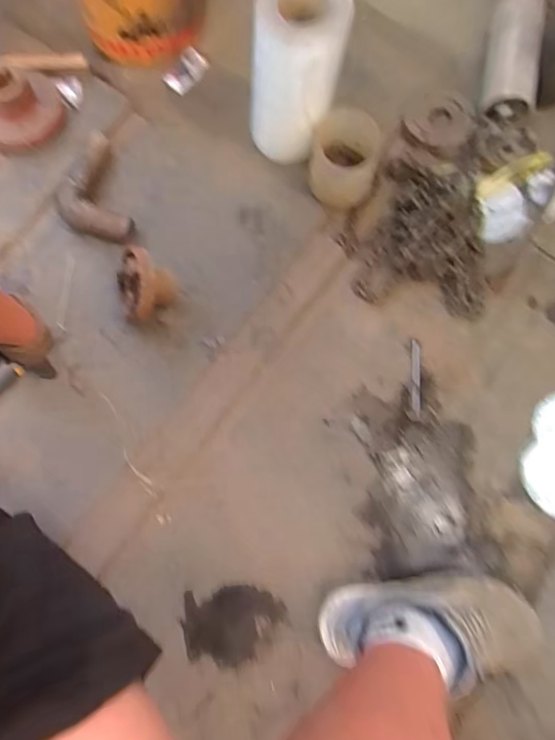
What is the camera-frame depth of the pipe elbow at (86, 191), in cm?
84.3
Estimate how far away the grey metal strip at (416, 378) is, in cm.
78.3
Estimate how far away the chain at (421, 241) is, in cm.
81.0
